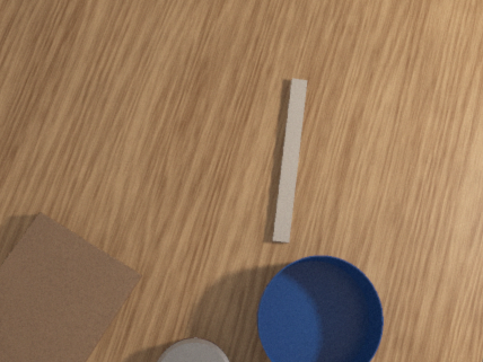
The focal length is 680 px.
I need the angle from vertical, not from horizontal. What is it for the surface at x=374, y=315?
3 degrees

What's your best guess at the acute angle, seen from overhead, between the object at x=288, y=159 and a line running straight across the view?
83 degrees

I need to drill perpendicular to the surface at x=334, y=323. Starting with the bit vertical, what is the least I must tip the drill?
0 degrees

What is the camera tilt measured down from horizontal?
80 degrees

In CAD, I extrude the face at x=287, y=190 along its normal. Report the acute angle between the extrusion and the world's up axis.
0 degrees

